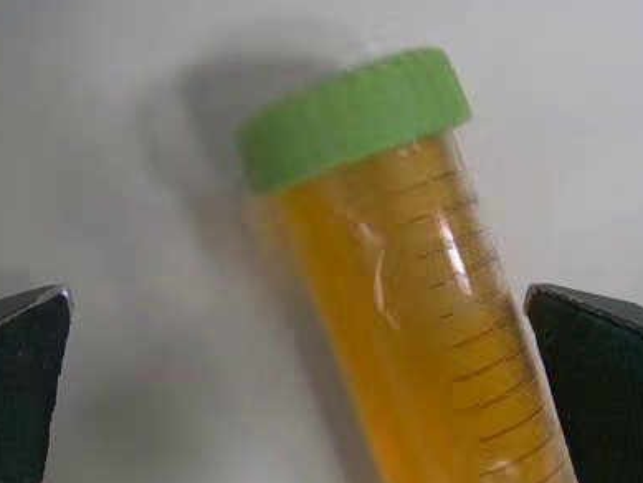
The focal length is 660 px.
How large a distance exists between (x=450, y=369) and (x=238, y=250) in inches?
1.68

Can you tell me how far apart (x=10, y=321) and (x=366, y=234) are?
5.1 cm

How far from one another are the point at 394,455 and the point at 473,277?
3.1 cm

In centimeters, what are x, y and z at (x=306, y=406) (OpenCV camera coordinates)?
(-0.3, 3.0, 12.0)

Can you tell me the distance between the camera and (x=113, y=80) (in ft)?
0.375

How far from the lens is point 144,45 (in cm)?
11.5

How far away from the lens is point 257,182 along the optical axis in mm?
102

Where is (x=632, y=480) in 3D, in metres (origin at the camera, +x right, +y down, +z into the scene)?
(0.035, 0.027, 0.078)

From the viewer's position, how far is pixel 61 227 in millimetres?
112

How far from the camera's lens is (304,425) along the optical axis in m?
0.120

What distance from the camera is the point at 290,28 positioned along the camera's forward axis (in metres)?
0.120

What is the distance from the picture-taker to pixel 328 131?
9.5cm

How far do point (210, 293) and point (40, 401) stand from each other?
0.131 ft

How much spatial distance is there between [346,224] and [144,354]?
0.044 meters

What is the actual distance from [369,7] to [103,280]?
70mm

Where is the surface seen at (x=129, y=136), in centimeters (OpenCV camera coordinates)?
(-3.4, -1.9, 11.5)

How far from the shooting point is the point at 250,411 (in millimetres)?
118

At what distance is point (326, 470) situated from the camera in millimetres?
121
